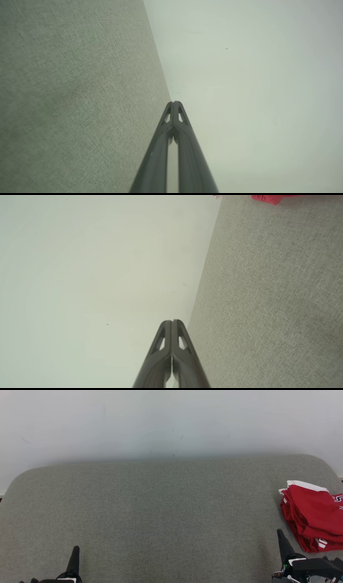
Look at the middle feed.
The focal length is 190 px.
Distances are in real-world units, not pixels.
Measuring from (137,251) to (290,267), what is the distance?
415mm

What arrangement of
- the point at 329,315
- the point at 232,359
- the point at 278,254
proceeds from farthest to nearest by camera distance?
1. the point at 232,359
2. the point at 278,254
3. the point at 329,315

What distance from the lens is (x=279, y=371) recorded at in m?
0.166

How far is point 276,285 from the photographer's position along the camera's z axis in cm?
19.4

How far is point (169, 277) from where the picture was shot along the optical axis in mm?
562

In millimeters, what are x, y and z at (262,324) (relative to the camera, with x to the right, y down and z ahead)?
(102, 36, 202)

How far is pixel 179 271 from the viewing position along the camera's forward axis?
56.5 cm

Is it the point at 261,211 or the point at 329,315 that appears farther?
the point at 261,211

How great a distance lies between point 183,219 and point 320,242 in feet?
1.427

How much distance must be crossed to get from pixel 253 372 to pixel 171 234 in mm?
434

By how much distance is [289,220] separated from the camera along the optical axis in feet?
0.646

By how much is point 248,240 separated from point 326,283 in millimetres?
144

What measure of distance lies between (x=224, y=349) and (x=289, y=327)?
12.7cm

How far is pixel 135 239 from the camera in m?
0.524

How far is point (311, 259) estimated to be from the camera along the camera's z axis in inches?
6.24

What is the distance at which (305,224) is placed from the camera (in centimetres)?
17.4

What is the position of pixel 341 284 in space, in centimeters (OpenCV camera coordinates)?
(12.4, -0.6, 13.0)

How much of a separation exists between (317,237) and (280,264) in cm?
4.3

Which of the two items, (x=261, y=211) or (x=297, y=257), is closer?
(x=297, y=257)

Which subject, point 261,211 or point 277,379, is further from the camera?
point 261,211

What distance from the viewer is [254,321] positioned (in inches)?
8.53

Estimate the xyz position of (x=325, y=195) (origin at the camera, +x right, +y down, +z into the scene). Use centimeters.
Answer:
(12.9, -8.1, 16.0)

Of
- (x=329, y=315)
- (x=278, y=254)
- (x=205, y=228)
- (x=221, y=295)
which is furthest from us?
(x=205, y=228)
